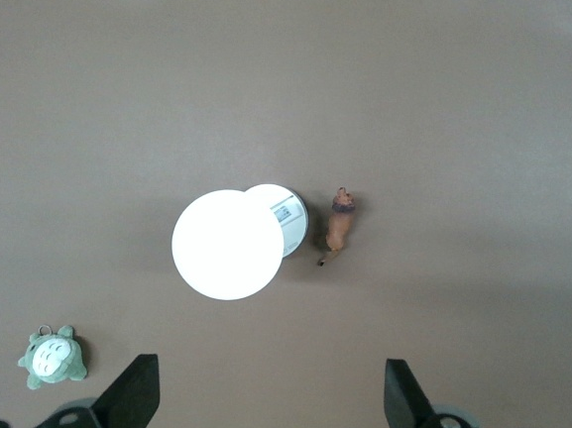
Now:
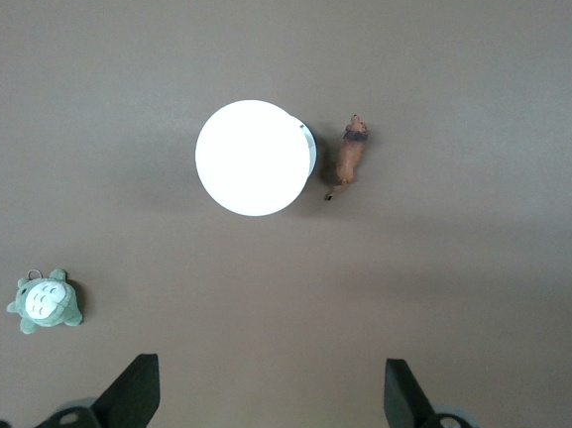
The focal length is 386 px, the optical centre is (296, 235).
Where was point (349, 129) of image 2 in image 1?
[335, 201]
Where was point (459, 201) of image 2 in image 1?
[454, 267]
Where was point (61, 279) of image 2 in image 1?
[68, 336]
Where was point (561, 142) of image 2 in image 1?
[559, 208]
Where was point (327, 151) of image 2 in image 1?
[319, 217]
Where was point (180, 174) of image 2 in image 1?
hidden
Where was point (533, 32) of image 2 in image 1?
[524, 101]
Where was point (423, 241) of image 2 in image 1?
[418, 307]
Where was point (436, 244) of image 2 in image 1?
[431, 310]
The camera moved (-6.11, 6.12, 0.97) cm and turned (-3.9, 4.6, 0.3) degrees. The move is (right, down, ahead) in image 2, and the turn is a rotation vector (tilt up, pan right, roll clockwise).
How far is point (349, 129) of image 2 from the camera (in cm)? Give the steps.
Match in image 1: (335, 201)
Lens distortion: small
Without the rotation = (335, 201) rotated by (3.9, -4.6, -0.3) degrees = (304, 174)
Parallax in x = 304 - 349 = -45 px
Pixels from centre = 304 - 296 = 8 px
Depth = (focal length · move right - pixels from centre · move ahead) / parallax = (386 · (-6.11) - 8 · 0.97) / (-45) = (-2358.46 - 7.76) / (-45) = -2366.22 / (-45) = 52.6 cm
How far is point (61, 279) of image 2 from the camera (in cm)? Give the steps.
Match in image 1: (68, 336)
Lens distortion: small
Without the rotation = (68, 336) rotated by (3.9, -4.6, -0.3) degrees = (29, 314)
Parallax in y = 314 - 279 = 35 px
Pixels from centre = 314 - 235 = 79 px
Depth = (focal length · move down - pixels from centre · move ahead) / parallax = (386 · 6.12 - 79 · 0.97) / 35 = (2362.32 - 76.63) / 35 = 2285.69 / 35 = 65.3 cm
